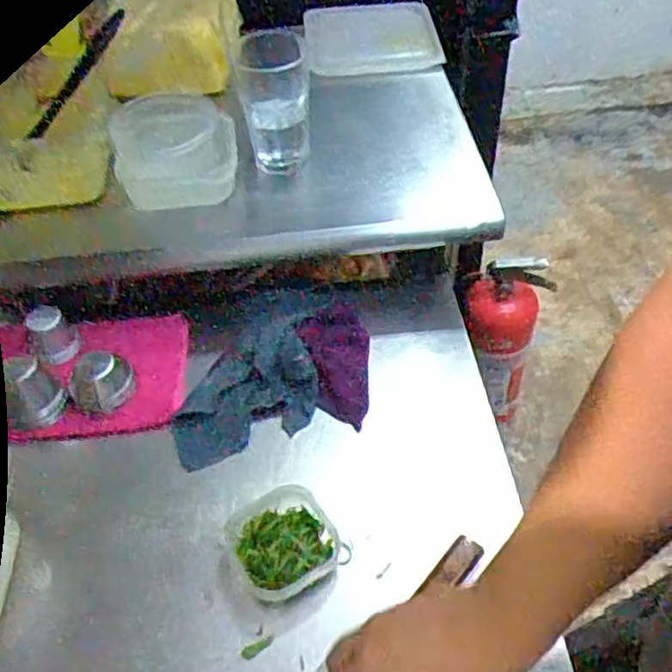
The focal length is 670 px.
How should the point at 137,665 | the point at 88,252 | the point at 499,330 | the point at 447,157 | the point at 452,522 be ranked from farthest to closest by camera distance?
the point at 499,330, the point at 447,157, the point at 88,252, the point at 452,522, the point at 137,665

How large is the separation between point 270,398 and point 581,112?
75.49 inches

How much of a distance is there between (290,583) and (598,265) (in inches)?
57.73

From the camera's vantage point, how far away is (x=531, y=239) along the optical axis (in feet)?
6.07

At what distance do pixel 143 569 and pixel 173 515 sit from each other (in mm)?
52

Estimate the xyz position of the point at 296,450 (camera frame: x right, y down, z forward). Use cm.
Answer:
(-3.8, 11.0, 64.4)

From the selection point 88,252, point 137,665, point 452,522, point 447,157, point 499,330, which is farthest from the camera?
point 499,330

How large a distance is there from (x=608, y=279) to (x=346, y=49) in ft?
3.67

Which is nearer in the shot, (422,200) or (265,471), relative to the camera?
(265,471)

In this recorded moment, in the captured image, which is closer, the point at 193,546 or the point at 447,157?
the point at 193,546

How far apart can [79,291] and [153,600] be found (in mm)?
319

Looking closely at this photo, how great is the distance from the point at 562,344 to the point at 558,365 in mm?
66

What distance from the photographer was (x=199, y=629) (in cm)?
54.4

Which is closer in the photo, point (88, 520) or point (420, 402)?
point (88, 520)

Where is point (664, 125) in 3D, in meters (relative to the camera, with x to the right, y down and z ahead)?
(1.062, -0.679, 2.164)

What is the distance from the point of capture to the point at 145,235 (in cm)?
68.9

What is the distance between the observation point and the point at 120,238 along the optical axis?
0.69 meters

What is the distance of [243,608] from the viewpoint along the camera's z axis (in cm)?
55.2

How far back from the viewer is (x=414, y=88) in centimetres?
85.7

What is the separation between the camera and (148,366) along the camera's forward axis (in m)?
0.69

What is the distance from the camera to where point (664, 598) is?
1.115 ft

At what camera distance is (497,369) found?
136.6 cm

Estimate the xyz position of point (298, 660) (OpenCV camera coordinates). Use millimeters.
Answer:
(-29, 254, 525)
